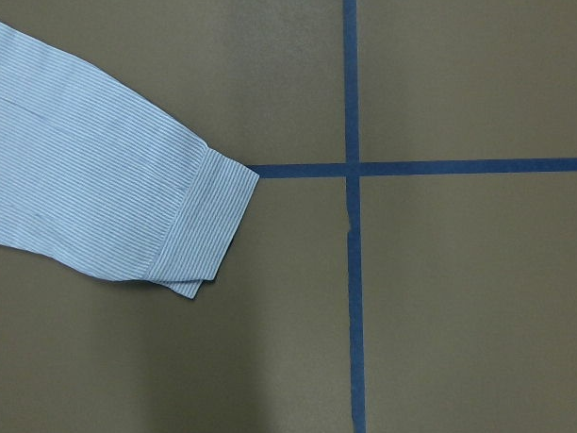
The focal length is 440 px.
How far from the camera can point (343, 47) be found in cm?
32.6

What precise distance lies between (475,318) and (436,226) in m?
0.07

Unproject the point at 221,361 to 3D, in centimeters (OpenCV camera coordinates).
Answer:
(-4.9, 10.6, 31.8)

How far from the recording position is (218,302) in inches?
12.60

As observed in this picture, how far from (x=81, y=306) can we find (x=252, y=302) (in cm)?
12.5

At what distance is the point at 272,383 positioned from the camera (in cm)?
31.7

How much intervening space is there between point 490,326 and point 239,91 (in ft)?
0.83

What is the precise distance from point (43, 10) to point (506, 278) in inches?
15.73

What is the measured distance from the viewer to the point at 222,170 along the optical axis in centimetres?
32.0

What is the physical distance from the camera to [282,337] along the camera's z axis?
12.53 inches

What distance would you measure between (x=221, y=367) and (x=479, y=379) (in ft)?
0.62

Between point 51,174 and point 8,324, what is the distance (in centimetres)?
11.4

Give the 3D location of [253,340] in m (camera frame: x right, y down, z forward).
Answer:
(-0.026, 0.090, 0.318)

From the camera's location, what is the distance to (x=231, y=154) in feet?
1.06

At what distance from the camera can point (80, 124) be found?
323 millimetres

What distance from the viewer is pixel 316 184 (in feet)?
1.06

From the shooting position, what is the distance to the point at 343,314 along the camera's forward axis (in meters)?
0.32

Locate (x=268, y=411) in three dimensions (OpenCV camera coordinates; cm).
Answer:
(-1.5, 14.1, 31.6)
